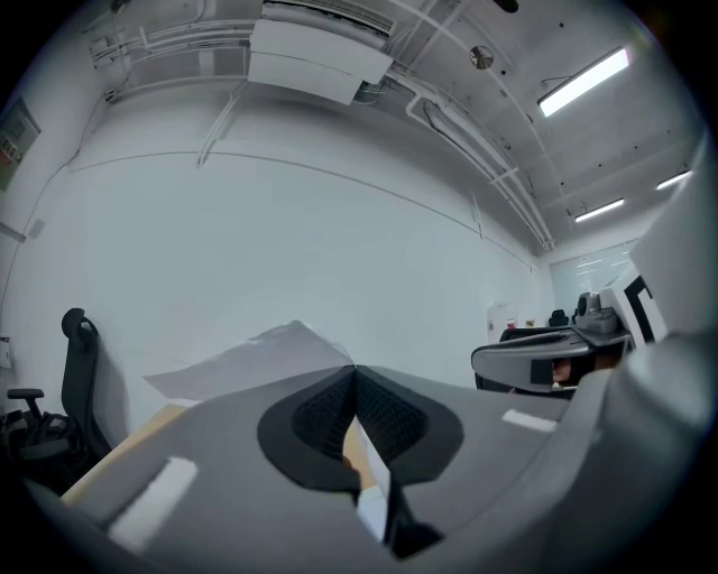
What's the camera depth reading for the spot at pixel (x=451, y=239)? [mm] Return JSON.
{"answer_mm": 1374}
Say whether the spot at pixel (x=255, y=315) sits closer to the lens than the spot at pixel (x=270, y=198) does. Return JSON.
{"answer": true}
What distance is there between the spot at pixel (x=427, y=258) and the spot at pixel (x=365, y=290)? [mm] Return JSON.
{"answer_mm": 593}
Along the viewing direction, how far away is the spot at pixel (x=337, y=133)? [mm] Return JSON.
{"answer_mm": 1081}
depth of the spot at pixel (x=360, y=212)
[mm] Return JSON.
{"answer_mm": 1010}
